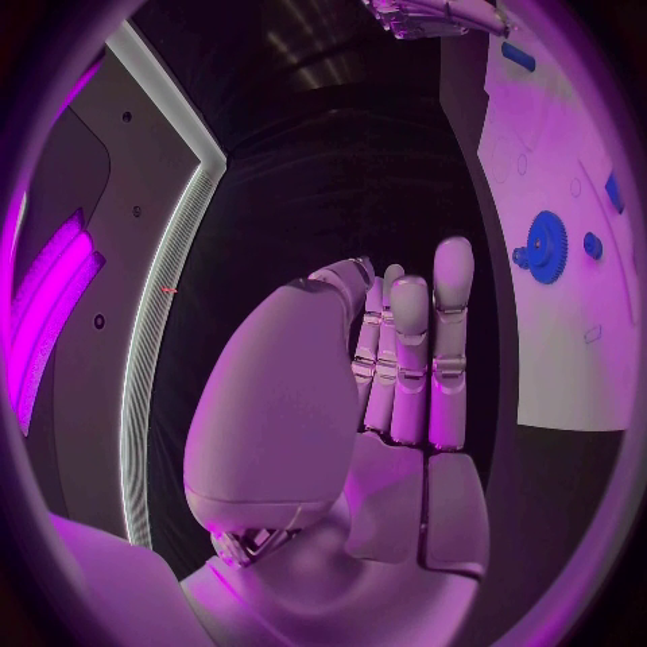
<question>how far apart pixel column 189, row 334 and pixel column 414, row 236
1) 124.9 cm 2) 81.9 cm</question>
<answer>1</answer>
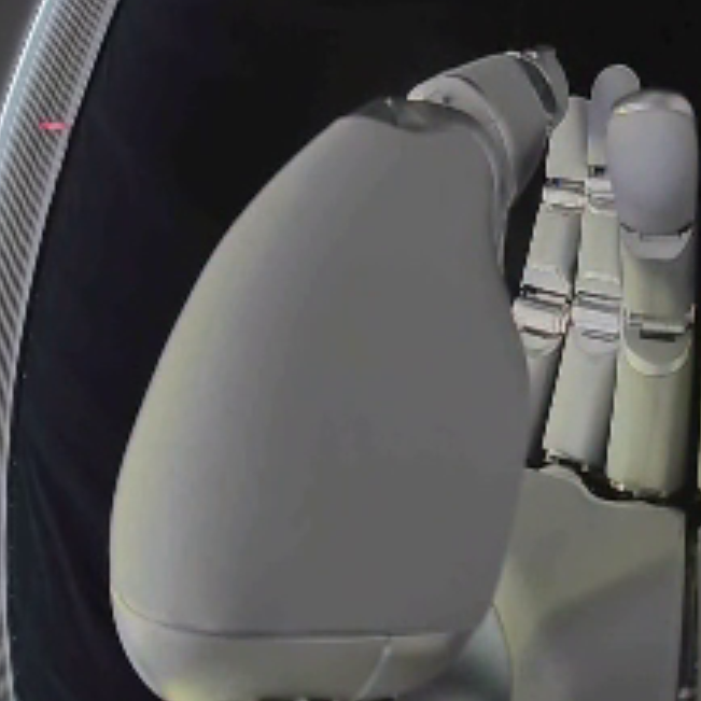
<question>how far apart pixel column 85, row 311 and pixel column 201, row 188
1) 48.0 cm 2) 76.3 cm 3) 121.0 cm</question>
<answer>1</answer>
